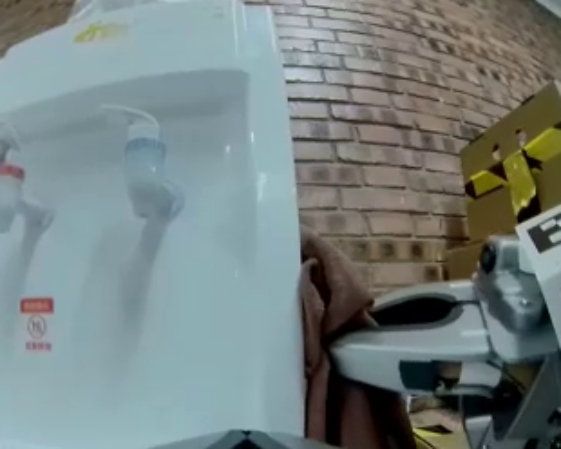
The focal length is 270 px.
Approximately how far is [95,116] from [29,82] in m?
0.071

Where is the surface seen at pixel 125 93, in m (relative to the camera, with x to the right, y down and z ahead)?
(-0.113, -0.107, 0.189)

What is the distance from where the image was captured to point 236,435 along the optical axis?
0.081m

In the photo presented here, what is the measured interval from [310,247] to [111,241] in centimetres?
14.3

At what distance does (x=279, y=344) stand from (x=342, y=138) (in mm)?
638

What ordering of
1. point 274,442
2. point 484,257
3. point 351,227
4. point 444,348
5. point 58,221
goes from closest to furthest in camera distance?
point 274,442 < point 444,348 < point 484,257 < point 58,221 < point 351,227

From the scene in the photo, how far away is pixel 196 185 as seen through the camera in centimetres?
20.0

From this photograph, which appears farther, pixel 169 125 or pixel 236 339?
pixel 169 125

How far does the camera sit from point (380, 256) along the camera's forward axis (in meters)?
0.625

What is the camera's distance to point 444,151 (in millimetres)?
740

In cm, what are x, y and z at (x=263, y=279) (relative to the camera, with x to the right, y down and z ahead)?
(-1.0, 3.2, 16.0)

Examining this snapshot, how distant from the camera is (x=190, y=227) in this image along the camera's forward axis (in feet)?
0.625

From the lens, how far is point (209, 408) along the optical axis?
152 millimetres

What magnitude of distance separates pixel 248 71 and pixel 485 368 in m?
0.235

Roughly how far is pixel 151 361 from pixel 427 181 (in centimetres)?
75.0

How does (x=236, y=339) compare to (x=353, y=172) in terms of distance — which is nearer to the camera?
(x=236, y=339)

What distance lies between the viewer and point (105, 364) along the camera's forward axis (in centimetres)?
15.2

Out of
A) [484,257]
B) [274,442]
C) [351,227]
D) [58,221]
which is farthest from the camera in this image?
[351,227]

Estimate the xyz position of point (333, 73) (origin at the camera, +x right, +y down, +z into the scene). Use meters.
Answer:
(0.153, -0.424, 0.759)

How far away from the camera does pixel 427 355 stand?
117 mm

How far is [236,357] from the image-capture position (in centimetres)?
16.4

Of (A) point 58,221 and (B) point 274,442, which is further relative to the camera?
(A) point 58,221

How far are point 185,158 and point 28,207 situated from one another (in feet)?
0.418
